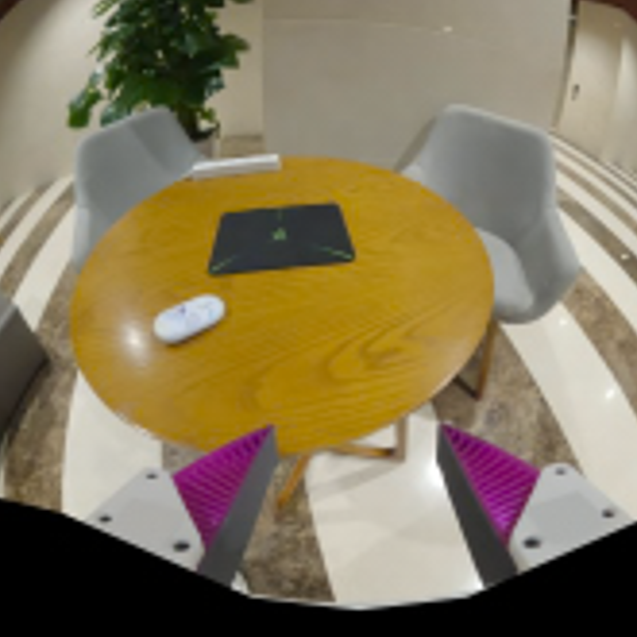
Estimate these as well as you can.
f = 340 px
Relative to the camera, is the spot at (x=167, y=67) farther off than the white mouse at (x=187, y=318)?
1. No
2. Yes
2.
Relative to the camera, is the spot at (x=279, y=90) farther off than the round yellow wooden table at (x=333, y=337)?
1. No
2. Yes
2.
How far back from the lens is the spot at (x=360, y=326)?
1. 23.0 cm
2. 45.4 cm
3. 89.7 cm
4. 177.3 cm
2.
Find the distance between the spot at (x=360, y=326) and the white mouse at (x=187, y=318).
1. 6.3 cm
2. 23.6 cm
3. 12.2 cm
2.
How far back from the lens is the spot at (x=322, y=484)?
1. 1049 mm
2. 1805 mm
1.
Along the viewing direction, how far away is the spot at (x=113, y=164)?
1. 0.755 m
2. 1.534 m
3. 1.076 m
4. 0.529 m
3.
